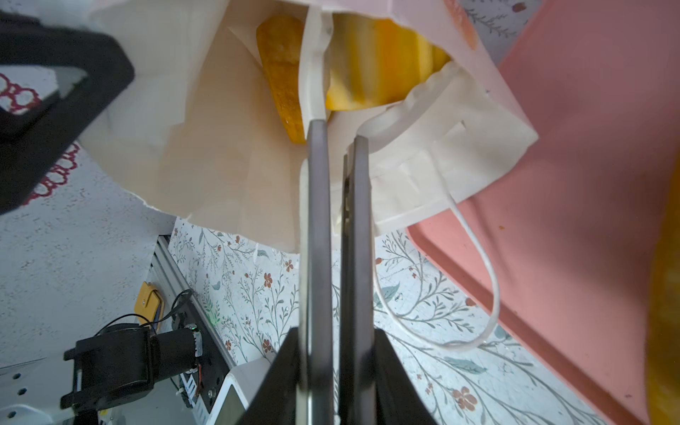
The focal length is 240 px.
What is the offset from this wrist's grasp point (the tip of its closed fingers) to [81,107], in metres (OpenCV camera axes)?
(-0.105, -0.089, 0.004)

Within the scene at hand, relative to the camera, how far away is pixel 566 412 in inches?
5.78

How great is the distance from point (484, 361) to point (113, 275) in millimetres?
748

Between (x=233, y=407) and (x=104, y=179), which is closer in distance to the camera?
(x=233, y=407)

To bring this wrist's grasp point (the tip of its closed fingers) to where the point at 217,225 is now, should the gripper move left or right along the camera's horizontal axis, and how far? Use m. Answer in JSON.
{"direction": "left", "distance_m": 0.073}

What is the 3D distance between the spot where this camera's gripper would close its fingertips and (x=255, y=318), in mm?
282

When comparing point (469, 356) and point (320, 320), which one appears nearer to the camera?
point (320, 320)

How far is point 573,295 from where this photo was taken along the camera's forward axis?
5.87 inches

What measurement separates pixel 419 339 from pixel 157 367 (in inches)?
14.05

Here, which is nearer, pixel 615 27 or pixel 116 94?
pixel 116 94

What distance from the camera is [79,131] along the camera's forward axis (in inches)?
3.98

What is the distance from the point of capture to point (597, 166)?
0.491 ft

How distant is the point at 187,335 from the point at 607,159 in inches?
20.48

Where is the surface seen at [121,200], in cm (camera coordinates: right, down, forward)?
(-47.6, -1.3, 52.3)

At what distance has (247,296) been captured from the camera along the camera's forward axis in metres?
0.353

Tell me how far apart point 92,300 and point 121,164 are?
66.3cm

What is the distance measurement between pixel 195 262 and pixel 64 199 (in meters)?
0.275

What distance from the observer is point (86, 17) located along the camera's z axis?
90 millimetres

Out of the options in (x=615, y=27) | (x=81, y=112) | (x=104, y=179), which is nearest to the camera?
(x=81, y=112)

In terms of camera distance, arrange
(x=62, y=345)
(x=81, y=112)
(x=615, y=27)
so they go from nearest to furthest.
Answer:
(x=81, y=112) < (x=615, y=27) < (x=62, y=345)

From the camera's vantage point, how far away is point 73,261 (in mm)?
500

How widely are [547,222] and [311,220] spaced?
17.0 cm

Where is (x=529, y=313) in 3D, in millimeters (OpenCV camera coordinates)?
(130, 68, 160)

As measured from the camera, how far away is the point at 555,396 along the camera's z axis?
0.151 meters

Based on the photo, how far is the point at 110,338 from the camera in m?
0.303

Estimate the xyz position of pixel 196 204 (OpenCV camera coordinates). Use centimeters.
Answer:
(-8.5, -0.1, 14.3)

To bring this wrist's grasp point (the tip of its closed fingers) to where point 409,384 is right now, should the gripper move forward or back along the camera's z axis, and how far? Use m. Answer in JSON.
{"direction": "back", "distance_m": 0.029}
